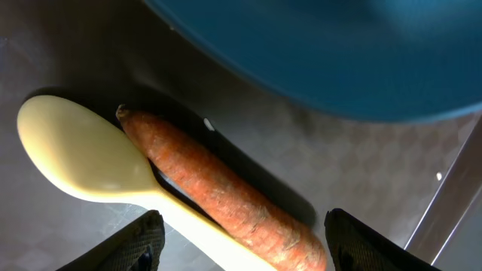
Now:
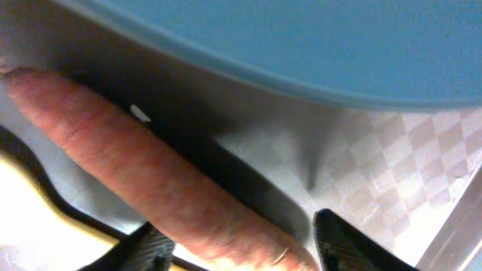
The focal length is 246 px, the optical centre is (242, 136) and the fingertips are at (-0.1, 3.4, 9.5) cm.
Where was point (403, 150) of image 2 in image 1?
[394, 150]
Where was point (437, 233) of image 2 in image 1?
[421, 221]
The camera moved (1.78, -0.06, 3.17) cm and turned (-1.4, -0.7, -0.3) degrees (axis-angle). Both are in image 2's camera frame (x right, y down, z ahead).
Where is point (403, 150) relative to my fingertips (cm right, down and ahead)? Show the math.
Same point in image 1: (394, 150)
Lens distortion: small
With the camera's turn undone = (394, 150) rotated by (1.4, 0.7, 0.3) degrees = (398, 145)
Disparity in x = 398 - 403 = -5 px, too small to triangulate
Estimated depth ≈ 10.7 cm
Right of the camera = (x - centre x) × depth / focal length = (403 - 242) × 10.7 / 246 = 7.0 cm
Down from the camera = (y - centre y) × depth / focal length = (150 - 136) × 10.7 / 246 = 0.6 cm
Offset = (right, down, depth) - fingertips = (7.0, 0.6, 10.7) - (-0.1, 3.4, 9.5) = (7.1, -2.8, 1.2) cm
Is that point where the fingertips would close? no
